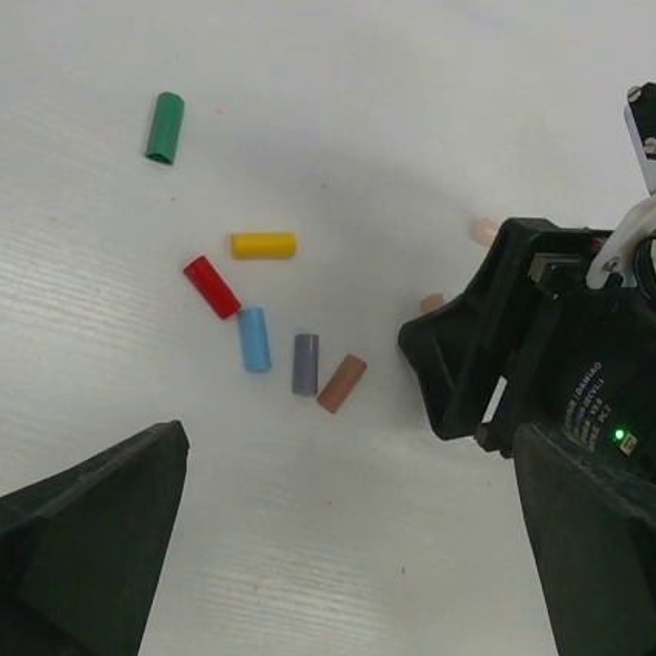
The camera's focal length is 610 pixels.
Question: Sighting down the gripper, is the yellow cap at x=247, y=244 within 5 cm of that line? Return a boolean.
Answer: false

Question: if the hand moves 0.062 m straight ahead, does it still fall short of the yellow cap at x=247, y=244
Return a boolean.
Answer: true

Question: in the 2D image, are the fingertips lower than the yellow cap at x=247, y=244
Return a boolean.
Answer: true

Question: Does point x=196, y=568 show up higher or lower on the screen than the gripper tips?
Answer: lower

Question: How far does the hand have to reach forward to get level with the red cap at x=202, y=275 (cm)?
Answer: 13.2 cm

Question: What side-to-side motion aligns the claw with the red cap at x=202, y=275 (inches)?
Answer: left 2.9 in

